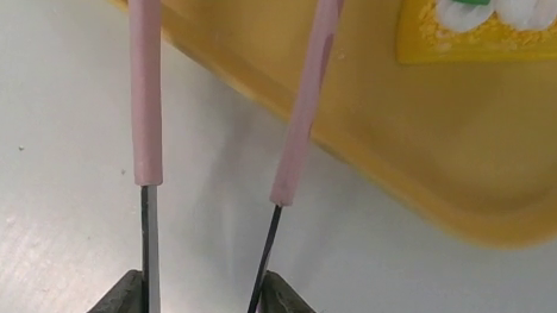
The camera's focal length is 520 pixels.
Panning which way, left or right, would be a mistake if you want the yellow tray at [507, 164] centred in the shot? left
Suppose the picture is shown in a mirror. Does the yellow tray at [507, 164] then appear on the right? no
